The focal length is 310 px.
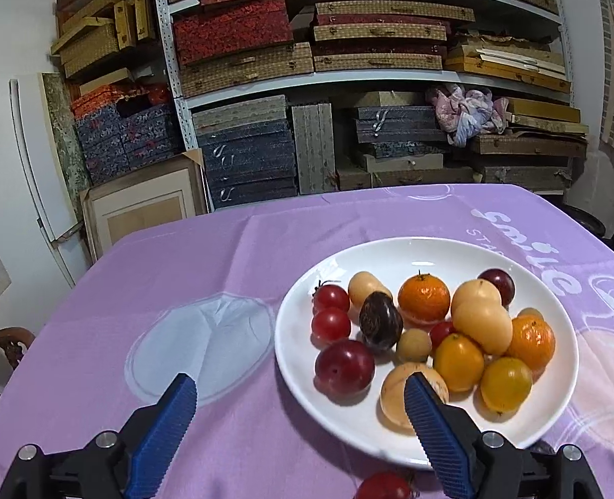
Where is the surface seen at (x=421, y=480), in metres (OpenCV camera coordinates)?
(0.074, 0.141, 0.143)

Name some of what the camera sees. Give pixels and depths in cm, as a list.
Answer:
- purple tablecloth [249,263]: 41.7 cm
- white plate [545,393]: 15.7 cm
- red tomato [383,495]: 12.1 cm

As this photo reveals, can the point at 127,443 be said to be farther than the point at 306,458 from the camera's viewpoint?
No

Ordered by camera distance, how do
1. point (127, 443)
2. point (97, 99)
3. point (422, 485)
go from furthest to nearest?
1. point (97, 99)
2. point (422, 485)
3. point (127, 443)

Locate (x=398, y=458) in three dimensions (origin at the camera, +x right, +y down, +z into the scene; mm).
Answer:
(50, 108, 130)

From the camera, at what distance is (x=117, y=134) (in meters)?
1.22

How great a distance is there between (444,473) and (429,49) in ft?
4.86

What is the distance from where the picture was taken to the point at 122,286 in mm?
422

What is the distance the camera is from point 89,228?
1.22 metres

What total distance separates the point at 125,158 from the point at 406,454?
1.58m

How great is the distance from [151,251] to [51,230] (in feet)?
3.35

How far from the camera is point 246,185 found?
1.33 m

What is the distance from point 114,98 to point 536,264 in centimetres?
171.1

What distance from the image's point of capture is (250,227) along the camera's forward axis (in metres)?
0.53

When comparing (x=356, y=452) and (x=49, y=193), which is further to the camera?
(x=49, y=193)

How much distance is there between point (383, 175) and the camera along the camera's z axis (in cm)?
127.5

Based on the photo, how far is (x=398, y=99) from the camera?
1.21m

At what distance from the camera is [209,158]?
1.27m
